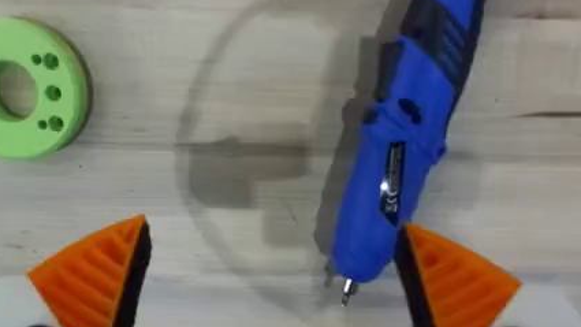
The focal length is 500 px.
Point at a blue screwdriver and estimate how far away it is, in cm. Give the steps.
Position in the image: (425, 60)
Edges: (363, 122), (445, 143)
Span in the image = √((445 − 363)² + (143 − 122)²) = 85 px
Actual span ≈ 5.1 cm
Depth = focal length × actual span ÷ span in the image = 500 × 5.1 ÷ 85 = 30.0 cm
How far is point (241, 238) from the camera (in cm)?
35.8
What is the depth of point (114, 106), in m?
0.334
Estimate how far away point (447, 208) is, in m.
0.348
